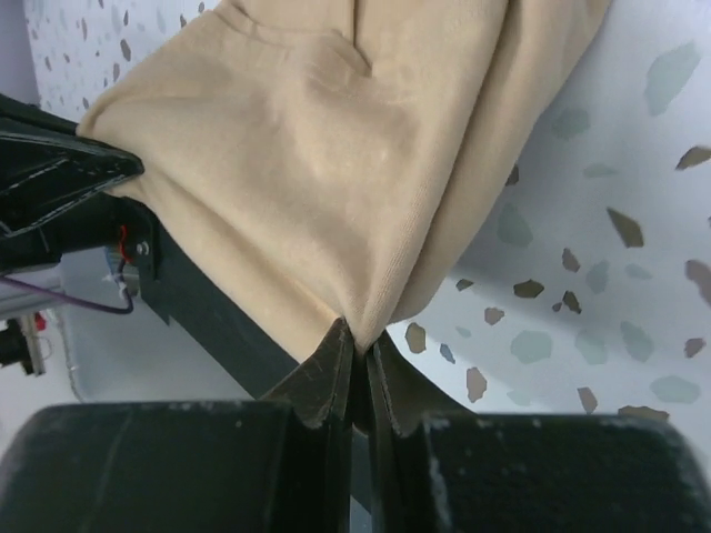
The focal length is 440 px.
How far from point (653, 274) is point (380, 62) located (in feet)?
0.493

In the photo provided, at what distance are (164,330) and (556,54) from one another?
1.524ft

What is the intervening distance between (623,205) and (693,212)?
2.1 cm

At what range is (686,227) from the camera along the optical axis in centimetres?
15.0

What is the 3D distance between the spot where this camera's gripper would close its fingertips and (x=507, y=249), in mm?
86

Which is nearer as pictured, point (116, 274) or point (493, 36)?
point (493, 36)

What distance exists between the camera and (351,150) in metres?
0.206

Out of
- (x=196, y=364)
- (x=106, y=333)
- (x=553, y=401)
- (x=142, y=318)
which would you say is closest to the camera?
(x=553, y=401)

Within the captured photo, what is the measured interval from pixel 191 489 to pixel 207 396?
455mm

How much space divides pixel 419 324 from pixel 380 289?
11.8 cm

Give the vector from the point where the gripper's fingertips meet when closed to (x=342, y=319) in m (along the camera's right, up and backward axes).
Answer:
(-0.005, 0.004, 0.012)

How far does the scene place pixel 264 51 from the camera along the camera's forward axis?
23.7cm

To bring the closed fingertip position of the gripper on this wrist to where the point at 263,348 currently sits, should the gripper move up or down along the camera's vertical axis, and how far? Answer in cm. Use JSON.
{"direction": "down", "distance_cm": 4.2}

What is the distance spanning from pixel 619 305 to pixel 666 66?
8.6cm

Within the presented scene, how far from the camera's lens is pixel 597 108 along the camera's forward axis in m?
0.159

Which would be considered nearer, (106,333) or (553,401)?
(553,401)

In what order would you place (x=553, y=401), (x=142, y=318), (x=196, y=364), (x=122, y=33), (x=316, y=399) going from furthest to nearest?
(x=142, y=318) > (x=196, y=364) > (x=122, y=33) > (x=553, y=401) > (x=316, y=399)

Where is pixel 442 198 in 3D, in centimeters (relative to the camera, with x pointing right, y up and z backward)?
(2.6, 2.5, -14.4)

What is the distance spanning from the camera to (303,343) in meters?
0.165

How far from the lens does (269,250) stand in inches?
6.95

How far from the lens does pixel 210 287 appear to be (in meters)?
0.383

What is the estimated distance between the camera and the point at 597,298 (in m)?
0.176

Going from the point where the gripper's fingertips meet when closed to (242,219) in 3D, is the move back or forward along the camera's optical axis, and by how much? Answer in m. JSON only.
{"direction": "forward", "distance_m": 0.038}

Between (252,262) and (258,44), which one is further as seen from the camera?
(258,44)

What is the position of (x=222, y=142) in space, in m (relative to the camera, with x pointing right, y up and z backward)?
(-0.069, 0.064, -0.213)

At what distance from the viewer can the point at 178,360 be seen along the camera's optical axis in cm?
48.0

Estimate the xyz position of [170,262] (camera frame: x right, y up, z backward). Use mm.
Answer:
(-189, 11, -424)
